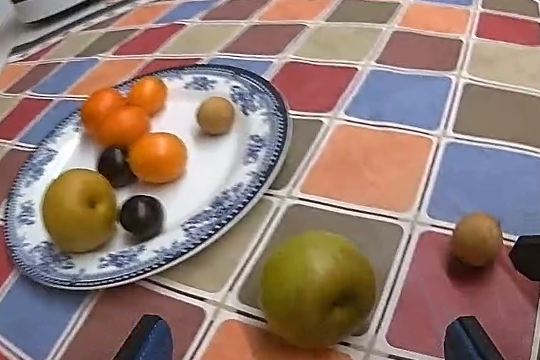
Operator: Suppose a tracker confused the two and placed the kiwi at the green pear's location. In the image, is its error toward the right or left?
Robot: left
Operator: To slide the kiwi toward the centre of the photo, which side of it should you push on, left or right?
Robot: right
